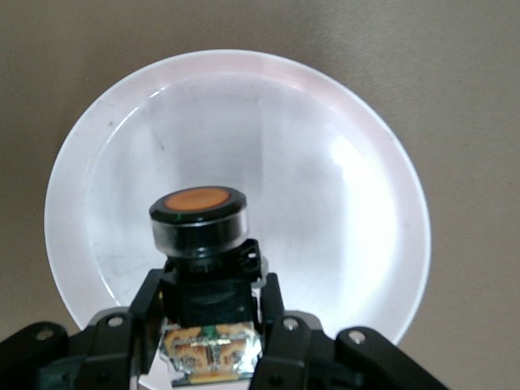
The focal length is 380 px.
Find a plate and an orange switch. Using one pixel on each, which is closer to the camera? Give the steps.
Plate: at (347, 193), depth ≈ 18.2 cm
Orange switch: at (200, 244), depth ≈ 12.6 cm
Depths: 12.6 < 18.2
Closer: orange switch
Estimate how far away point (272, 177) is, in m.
0.186
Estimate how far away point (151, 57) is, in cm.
18.4
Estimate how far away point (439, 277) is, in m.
0.190
